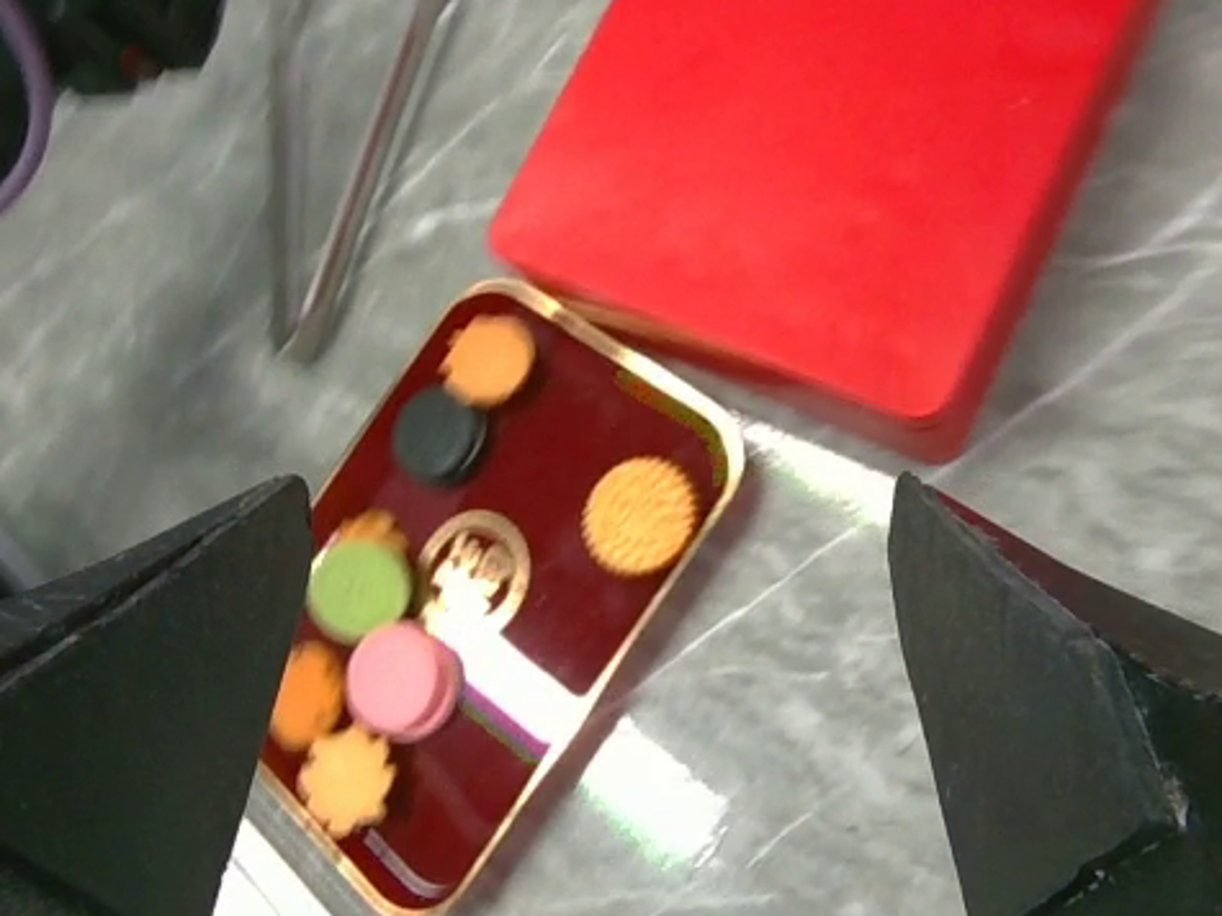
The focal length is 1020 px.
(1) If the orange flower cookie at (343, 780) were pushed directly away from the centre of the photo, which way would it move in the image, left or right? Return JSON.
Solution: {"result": "left"}
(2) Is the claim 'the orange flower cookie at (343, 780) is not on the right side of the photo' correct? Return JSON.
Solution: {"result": "yes"}
